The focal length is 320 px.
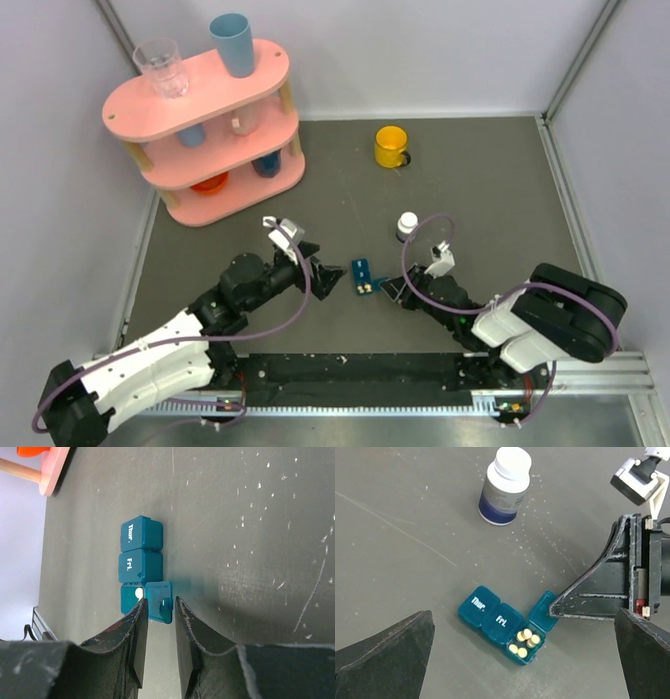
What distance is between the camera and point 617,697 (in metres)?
0.324

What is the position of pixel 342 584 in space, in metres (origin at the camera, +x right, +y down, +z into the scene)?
(-0.158, 0.012, 0.319)

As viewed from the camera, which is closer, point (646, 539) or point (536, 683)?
point (646, 539)

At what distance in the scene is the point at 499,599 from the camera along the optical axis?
35.1cm

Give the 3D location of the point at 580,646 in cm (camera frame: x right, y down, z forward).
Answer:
(8.7, 8.2, 34.4)

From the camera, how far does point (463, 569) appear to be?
0.360 m

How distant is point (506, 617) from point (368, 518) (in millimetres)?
195

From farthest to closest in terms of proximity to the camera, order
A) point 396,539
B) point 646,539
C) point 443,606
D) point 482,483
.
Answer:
point 482,483
point 396,539
point 443,606
point 646,539

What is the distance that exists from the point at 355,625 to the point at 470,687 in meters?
0.123

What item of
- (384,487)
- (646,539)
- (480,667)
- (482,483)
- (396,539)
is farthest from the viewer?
(482,483)

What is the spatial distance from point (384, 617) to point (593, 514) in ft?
1.036

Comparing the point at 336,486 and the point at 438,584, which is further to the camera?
the point at 336,486

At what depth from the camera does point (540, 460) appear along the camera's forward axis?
491 millimetres

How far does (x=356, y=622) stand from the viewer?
30.3cm

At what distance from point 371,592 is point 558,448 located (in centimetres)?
37.4

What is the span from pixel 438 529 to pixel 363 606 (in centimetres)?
12.2

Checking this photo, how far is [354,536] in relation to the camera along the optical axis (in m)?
0.349

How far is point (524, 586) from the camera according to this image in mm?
366

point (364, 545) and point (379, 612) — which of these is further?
point (364, 545)

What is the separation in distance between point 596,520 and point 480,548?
0.603ft

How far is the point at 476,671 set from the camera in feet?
1.001

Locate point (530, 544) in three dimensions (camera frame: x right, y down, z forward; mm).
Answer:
(35, -36, 400)

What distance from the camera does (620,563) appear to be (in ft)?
0.933
